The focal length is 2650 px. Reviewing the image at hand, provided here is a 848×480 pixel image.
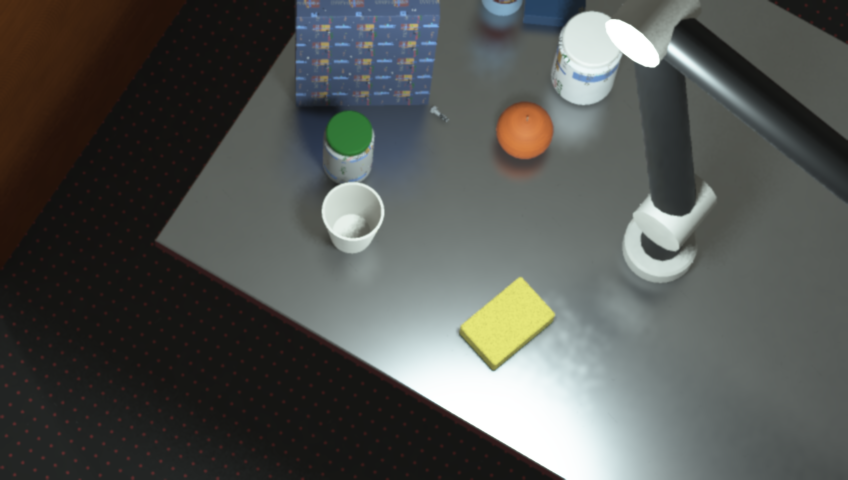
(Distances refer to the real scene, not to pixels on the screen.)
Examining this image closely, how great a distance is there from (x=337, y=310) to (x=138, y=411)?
801mm

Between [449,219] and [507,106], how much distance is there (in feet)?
0.62

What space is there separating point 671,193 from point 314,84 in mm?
540

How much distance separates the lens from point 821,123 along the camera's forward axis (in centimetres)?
307.9

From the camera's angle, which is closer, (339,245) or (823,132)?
(823,132)

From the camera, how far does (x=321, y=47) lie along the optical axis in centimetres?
350.9

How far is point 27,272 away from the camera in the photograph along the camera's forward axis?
4.38m

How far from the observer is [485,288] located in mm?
3629

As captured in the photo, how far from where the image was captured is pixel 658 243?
352.0 centimetres

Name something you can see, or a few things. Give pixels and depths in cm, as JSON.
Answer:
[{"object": "sponge", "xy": [506, 324], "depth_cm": 357.7}]

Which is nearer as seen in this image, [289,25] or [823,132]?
[823,132]

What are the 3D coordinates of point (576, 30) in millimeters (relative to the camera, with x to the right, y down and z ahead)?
(208, -285, 3610)

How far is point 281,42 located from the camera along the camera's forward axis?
4532 millimetres

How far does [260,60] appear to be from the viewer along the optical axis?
177.93 inches

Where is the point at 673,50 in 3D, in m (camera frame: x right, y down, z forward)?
(0.289, -0.219, 3.069)

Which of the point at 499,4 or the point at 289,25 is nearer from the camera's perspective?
the point at 499,4

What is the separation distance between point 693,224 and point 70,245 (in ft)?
4.30

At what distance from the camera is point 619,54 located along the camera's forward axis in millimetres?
3620
